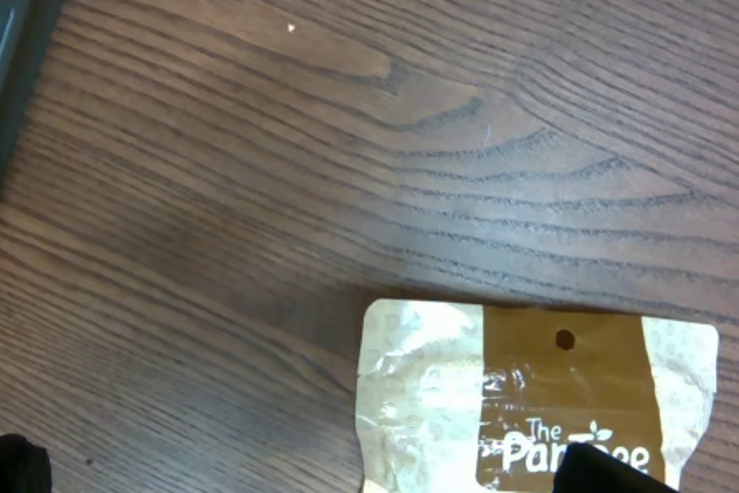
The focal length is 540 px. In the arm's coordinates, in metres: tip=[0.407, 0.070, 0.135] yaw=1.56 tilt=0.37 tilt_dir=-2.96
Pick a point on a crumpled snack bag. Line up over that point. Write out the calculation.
Crumpled snack bag: at (541, 425)
Where the gripper would land: (315, 324)
Error right in the picture ~ 0.082 m
Error up in the picture ~ -0.027 m
Picture right, in the arm's axes = (cos(yaw), sin(yaw)) = (cos(1.56), sin(1.56)) = (0.011, 1.000)
Picture up, in the arm's axes = (-sin(yaw), cos(yaw)) = (-1.000, 0.011)
Move = error right * picture right + error up * picture up = 0.082 * (0.011, 1.000) + (-0.027) * (-1.000, 0.011) = (0.028, 0.082) m
Goal = tip + move = (0.407, 0.070) + (0.028, 0.082) = (0.435, 0.152) m
Length of the move = sqrt(0.028**2 + 0.082**2) = 0.087 m
Lined up before the move (within 0.02 m)? 0.087 >= 0.02, so no
